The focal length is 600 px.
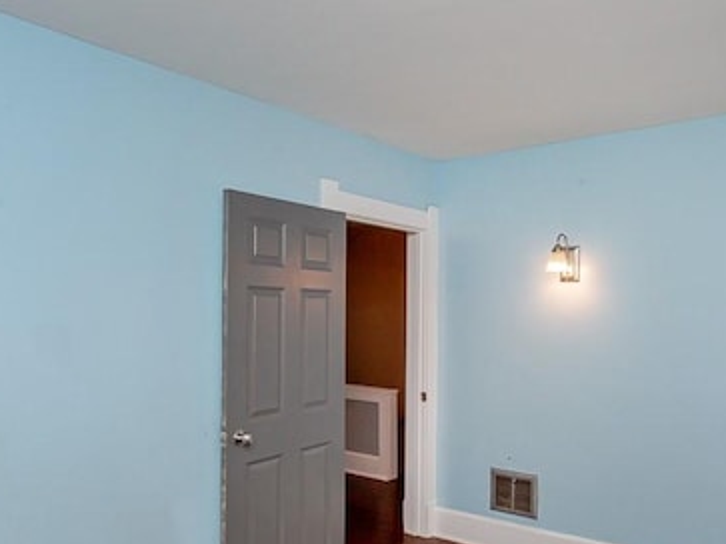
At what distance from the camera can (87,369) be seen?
2.54 metres

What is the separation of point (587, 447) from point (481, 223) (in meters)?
1.59

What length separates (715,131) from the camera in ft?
9.84

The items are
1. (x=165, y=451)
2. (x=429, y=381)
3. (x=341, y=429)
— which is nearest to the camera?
(x=165, y=451)

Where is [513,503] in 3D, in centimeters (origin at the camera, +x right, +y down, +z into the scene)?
(95, 147, 365)

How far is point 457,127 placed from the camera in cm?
343

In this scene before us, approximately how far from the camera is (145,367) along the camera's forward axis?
2.70m

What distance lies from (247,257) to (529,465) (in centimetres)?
212

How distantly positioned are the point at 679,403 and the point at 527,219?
56.6 inches

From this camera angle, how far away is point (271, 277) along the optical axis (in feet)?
10.1

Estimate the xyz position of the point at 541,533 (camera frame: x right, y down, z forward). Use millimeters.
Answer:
(1089, 1599, 3475)

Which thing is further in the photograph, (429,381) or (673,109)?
(429,381)

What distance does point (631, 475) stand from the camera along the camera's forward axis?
10.3 feet

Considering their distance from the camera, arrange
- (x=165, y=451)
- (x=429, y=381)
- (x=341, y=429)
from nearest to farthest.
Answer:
(x=165, y=451)
(x=341, y=429)
(x=429, y=381)

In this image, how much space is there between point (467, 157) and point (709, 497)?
2.54 metres

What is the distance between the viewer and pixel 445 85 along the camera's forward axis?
2.83m

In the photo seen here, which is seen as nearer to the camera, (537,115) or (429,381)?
(537,115)

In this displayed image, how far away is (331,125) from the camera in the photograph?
3.53m

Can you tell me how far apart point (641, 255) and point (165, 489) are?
2677mm

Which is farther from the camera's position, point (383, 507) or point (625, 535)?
point (383, 507)

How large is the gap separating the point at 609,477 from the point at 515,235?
5.20ft

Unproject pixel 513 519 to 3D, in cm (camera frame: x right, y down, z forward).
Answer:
(95, 157, 363)

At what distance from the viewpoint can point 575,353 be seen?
11.3ft
